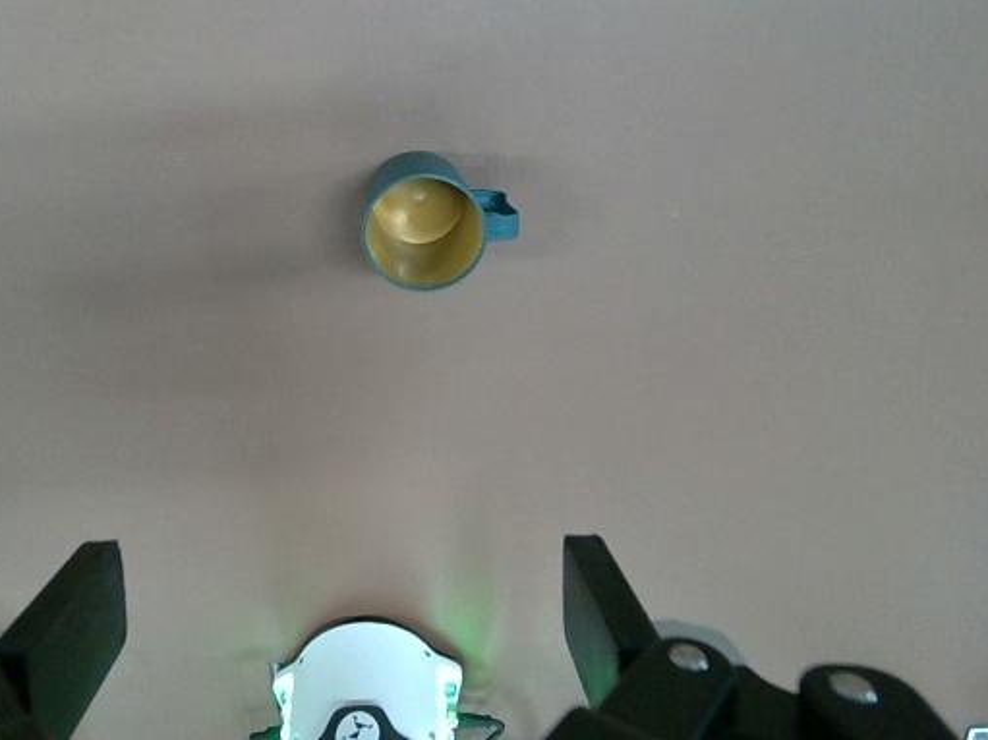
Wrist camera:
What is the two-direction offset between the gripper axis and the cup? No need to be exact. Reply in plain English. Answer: Needs 2 in right and 2 in up to point at the cup.
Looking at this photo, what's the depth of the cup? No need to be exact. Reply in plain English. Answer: Around 23 in.
